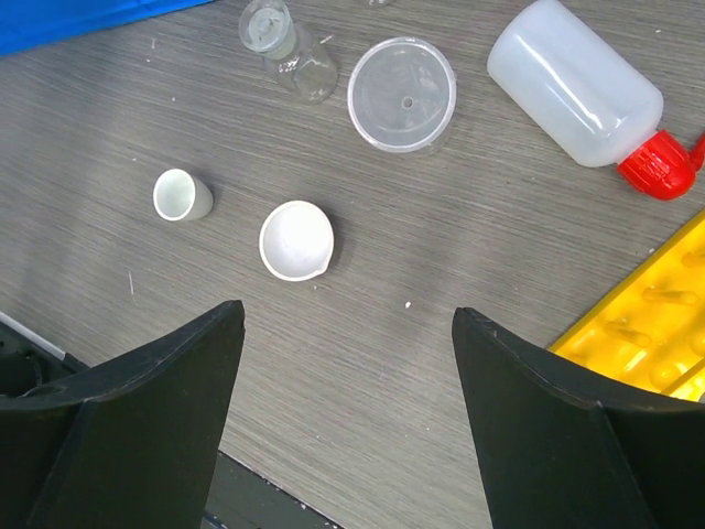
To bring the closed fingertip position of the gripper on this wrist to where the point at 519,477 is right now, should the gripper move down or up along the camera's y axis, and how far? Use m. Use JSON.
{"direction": "down", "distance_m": 0.027}

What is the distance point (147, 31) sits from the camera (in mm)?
438

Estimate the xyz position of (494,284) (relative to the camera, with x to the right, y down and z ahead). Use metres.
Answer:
(0.105, 0.016, 0.322)

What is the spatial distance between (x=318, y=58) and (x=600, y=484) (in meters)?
0.339

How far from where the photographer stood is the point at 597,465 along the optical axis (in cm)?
6.2

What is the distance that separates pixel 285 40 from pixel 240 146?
12.6 centimetres

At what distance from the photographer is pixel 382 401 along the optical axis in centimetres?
34.4

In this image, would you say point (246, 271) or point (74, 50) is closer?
point (246, 271)

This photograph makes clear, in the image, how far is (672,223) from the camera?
0.288m

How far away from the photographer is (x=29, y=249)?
1.563ft

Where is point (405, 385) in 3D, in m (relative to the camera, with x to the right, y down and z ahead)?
(0.041, 0.095, 0.339)

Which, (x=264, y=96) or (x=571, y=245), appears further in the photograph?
(x=264, y=96)

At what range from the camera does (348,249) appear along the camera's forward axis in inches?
14.15

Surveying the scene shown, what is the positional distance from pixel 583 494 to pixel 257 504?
0.372m

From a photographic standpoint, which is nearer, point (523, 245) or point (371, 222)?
point (523, 245)

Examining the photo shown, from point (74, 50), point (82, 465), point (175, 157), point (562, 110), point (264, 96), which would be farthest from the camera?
point (74, 50)

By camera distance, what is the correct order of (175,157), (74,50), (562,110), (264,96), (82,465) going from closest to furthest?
(82,465), (562,110), (264,96), (175,157), (74,50)

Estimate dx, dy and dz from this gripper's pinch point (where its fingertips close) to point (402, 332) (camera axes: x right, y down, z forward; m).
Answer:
(0.041, 0.036, 0.193)

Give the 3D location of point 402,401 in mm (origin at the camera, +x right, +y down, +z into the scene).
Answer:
(38, 108, 340)

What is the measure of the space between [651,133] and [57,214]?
1.783 feet

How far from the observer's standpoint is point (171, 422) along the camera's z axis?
3.61 inches

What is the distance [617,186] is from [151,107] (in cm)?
42.4

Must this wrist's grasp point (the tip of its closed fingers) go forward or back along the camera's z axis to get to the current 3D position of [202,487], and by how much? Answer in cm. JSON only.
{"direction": "back", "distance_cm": 3.8}

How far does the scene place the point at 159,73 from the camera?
1.413 feet

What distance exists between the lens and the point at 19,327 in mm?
475

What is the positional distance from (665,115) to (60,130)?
56.7cm

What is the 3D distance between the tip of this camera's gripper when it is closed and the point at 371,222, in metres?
0.212
